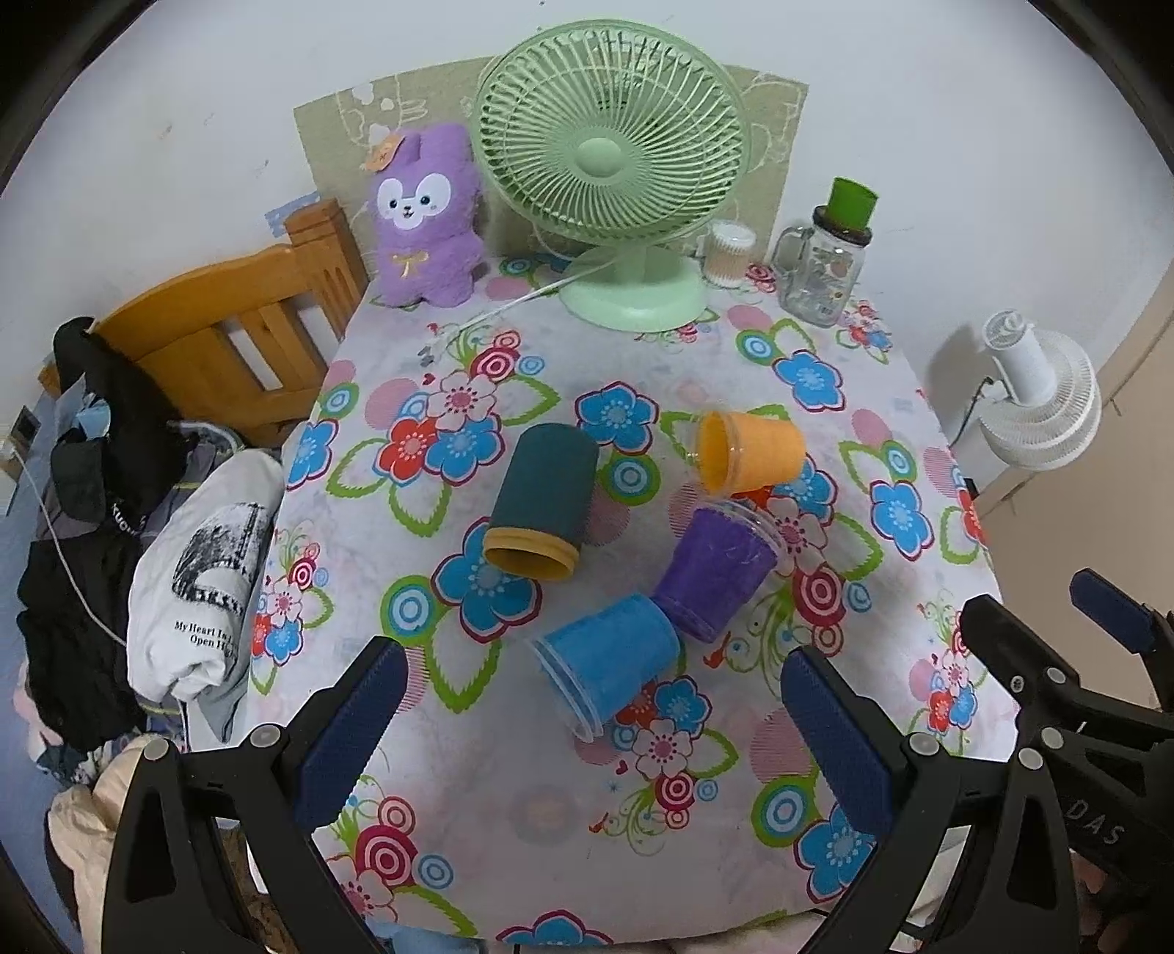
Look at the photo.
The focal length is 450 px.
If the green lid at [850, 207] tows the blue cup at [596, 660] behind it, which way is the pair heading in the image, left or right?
right
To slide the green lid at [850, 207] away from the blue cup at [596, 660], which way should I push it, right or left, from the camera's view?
right
